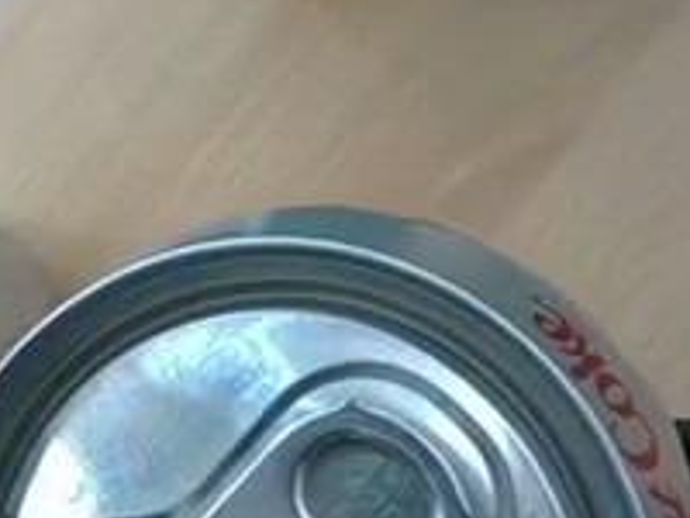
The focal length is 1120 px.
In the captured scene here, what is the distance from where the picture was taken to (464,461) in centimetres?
8.1

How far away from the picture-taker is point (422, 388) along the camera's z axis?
83mm

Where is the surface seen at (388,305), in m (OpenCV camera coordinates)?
(0.003, 0.004, 0.084)

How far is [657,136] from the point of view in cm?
19.8

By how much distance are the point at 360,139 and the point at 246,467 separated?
0.133m

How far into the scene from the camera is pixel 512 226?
7.90 inches

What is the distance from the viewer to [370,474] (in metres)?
0.081

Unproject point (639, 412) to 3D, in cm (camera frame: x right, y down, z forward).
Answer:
(2.2, 1.2, 8.7)

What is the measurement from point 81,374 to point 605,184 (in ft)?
0.431

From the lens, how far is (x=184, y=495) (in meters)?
0.082

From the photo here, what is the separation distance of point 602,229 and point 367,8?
6.0cm

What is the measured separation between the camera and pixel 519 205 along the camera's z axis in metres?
0.201

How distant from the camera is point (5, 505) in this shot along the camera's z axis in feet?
0.275

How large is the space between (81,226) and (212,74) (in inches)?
1.55

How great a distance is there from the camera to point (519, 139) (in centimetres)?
20.2

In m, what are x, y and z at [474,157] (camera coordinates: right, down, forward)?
(0.022, -0.018, 0.204)
